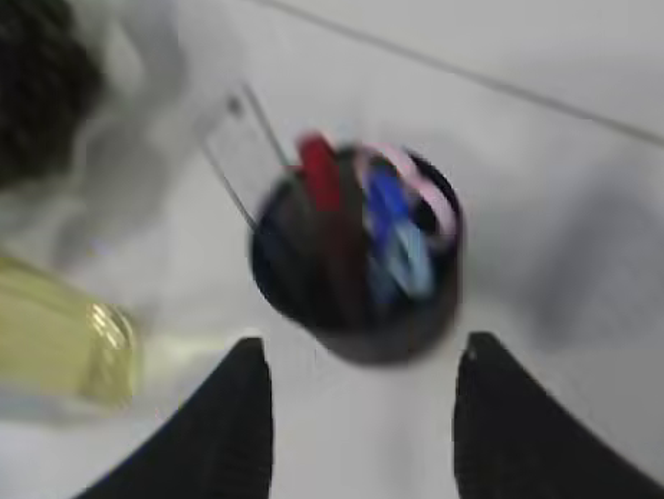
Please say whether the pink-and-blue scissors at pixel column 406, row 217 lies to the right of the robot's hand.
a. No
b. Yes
b

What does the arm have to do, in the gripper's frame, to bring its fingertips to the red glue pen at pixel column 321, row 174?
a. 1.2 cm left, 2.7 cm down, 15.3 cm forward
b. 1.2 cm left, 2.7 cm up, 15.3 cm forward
a

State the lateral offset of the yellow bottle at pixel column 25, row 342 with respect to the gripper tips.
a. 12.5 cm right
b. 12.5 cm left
b

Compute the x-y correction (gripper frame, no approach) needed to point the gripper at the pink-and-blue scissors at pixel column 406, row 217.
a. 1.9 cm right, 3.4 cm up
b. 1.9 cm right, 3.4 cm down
b

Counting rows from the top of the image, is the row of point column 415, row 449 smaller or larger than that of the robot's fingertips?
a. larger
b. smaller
a

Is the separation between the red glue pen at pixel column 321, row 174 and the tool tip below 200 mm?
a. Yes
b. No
a

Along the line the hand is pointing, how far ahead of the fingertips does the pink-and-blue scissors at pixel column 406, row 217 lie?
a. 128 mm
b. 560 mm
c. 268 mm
a

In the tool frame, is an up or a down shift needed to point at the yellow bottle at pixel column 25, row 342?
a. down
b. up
a

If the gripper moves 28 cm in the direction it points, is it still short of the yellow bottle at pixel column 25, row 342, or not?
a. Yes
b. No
b

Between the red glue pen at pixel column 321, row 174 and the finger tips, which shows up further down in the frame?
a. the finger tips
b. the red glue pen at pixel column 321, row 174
a

